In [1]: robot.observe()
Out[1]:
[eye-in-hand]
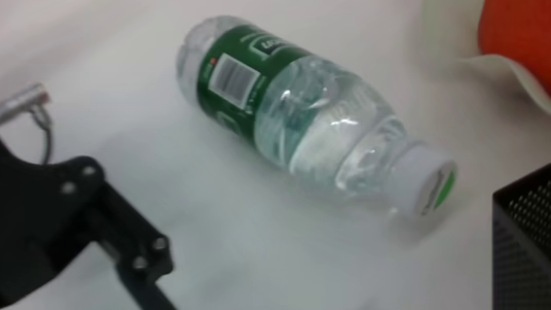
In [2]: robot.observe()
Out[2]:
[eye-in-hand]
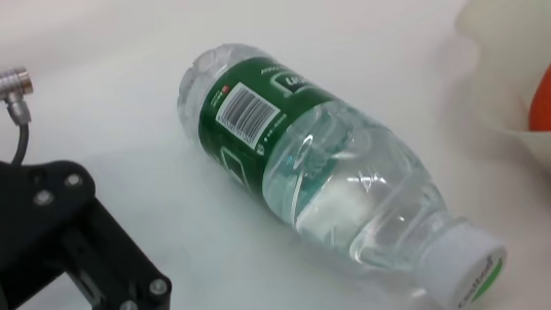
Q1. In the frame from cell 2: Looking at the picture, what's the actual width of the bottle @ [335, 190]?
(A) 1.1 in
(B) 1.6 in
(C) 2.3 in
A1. C

